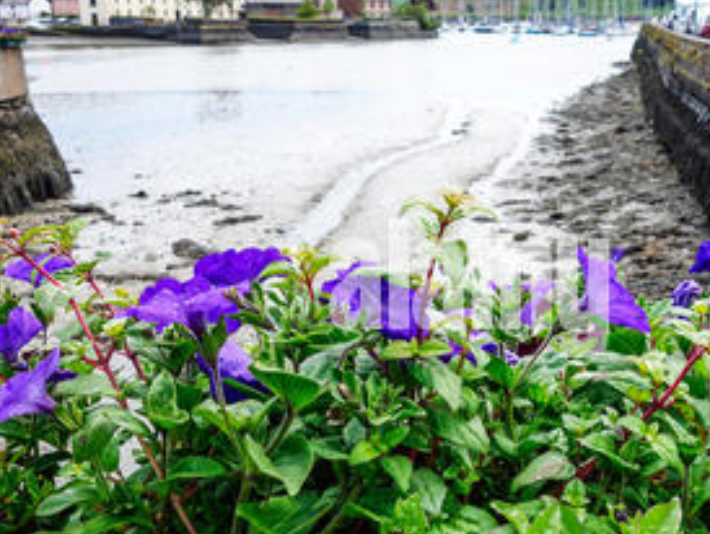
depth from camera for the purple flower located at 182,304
76.8 cm.
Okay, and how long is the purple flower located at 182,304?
7.5 cm.
